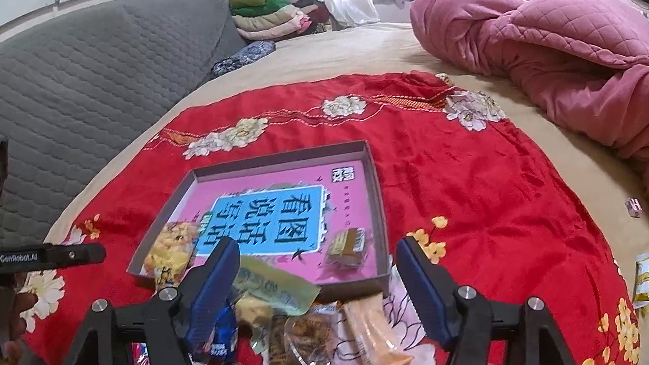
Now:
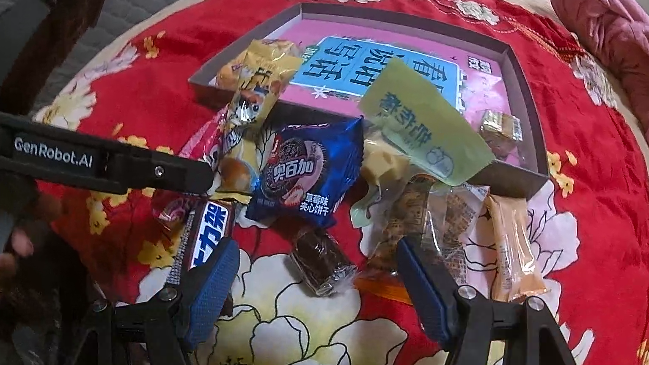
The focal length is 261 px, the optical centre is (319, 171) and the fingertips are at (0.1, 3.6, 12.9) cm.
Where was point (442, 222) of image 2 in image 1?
[305, 339]
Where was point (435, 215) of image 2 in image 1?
[296, 337]
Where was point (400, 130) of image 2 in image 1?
[258, 287]
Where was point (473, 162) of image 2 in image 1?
[307, 297]
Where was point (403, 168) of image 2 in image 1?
[268, 311]
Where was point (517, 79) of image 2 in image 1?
[372, 177]
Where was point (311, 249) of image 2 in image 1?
out of view
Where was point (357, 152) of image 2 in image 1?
[231, 313]
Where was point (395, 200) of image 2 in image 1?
[270, 332]
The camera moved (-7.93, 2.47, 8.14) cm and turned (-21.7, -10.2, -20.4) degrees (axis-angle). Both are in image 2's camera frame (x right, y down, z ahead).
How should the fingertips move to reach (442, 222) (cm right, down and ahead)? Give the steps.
Same point in image 1: (305, 339)
Lens distortion: too large to triangulate
Depth by eye ≈ 12.5 cm
Right of the camera ≈ 6.5 cm
Down from the camera ≈ 2.7 cm
Offset = (right, down, depth) - fingertips = (6.5, 2.7, 12.5) - (0.1, 3.6, 12.9) = (6.4, -0.9, -0.4) cm
Would closing now pinch that exact spot? no
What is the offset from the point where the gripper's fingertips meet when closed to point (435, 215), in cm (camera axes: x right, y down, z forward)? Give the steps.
Same point in image 1: (296, 337)
Lens distortion: too large to triangulate
Depth by eye ≈ 12.5 cm
Right of the camera ≈ 6.0 cm
Down from the camera ≈ 2.3 cm
Offset = (right, down, depth) - fingertips = (6.0, 2.3, 12.5) - (0.1, 3.6, 12.9) = (5.9, -1.3, -0.4) cm
Would closing now pinch that exact spot? no
